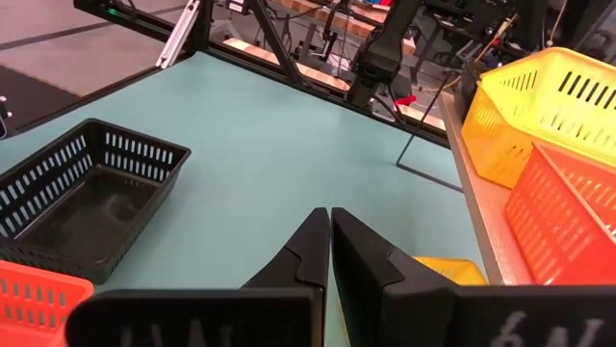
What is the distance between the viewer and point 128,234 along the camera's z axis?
0.260 meters

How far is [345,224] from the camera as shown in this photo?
0.299 feet

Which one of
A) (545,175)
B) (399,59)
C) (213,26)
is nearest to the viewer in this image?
(545,175)

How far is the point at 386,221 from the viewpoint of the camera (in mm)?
429

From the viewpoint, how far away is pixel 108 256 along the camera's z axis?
0.799 feet

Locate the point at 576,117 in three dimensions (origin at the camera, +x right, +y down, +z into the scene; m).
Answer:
(0.280, -0.059, 0.322)

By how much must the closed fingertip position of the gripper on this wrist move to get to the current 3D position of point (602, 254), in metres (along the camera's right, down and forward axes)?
(0.136, 0.022, 0.044)

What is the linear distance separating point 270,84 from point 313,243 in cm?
62.2

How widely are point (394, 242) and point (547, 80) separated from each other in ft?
0.788

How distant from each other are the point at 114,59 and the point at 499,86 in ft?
8.358

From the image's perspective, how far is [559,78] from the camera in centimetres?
31.1

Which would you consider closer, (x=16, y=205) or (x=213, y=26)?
(x=16, y=205)

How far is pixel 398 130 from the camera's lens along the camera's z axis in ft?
2.192

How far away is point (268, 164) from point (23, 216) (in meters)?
0.266

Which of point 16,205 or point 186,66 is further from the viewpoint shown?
point 186,66

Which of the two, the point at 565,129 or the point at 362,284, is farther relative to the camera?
the point at 565,129

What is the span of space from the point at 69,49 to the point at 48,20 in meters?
0.511

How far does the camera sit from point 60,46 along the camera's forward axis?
84.09 inches

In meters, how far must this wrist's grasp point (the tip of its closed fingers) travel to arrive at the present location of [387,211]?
0.355

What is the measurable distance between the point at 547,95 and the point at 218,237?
0.367 meters

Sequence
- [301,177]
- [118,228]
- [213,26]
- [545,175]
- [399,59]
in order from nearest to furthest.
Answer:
[545,175] < [118,228] < [301,177] < [399,59] < [213,26]

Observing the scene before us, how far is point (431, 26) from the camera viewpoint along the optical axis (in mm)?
3789

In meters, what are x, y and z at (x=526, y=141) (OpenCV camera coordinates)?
(0.185, -0.027, 0.261)

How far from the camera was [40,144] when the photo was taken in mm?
347

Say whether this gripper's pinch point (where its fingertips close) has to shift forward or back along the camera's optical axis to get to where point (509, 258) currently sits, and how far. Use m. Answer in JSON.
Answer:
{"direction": "forward", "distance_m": 0.095}

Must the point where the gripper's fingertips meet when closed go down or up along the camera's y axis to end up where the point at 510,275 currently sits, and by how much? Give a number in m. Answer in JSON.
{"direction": "down", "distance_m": 0.044}

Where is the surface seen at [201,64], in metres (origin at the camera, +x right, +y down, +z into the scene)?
(-0.214, -0.222, 0.634)
